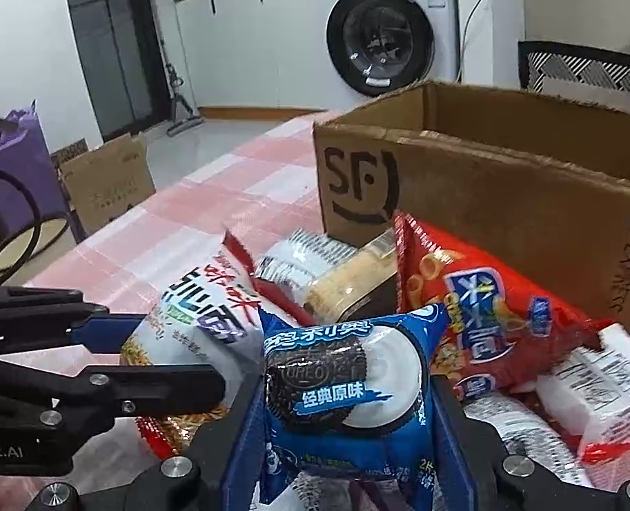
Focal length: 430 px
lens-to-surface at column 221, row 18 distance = 2.69 m.
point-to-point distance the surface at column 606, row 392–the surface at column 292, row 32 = 2.69 m.
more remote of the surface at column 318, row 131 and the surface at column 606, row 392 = The surface at column 318, row 131.
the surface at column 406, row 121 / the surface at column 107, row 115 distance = 3.10 m.
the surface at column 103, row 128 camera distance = 2.80 m.
